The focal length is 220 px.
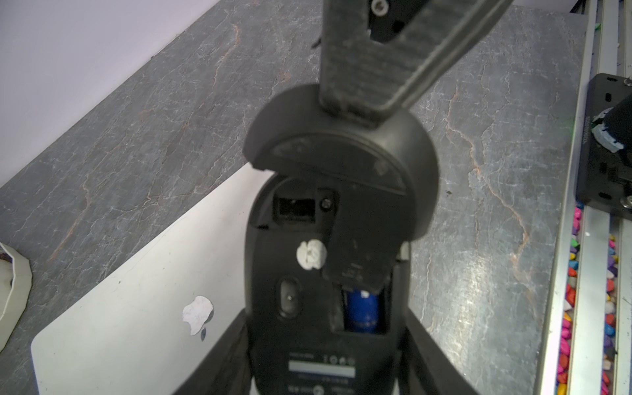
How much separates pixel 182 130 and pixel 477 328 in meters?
0.445

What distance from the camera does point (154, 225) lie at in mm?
286

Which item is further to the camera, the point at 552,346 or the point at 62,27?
the point at 62,27

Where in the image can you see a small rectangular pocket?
(295, 209)

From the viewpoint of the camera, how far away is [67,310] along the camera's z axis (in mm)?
251

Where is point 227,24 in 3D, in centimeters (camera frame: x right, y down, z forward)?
(-19.7, -34.5, 47.9)

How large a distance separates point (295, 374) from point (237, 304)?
0.589 feet

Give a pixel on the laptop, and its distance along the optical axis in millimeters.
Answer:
(130,300), 246 millimeters

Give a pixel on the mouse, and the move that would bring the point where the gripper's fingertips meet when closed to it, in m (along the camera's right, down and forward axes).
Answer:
(300, 274), offset (-0.006, -0.028, -0.027)

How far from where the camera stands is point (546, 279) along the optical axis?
0.691 feet

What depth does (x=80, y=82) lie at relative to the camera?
0.406 meters

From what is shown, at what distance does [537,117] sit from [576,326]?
9.08 inches

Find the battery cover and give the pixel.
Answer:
(341,144)

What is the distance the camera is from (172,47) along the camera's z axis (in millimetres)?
464

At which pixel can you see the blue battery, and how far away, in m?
(362, 311), 0.069 m

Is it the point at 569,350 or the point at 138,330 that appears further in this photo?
the point at 138,330

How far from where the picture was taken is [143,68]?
0.443 metres

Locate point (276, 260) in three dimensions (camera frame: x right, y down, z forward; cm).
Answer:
(-1.3, 1.9, 6.9)

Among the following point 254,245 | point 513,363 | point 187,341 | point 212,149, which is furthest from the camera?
point 212,149

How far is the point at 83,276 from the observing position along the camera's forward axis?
267 mm

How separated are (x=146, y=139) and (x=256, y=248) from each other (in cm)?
39.6

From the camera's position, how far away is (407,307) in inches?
2.85
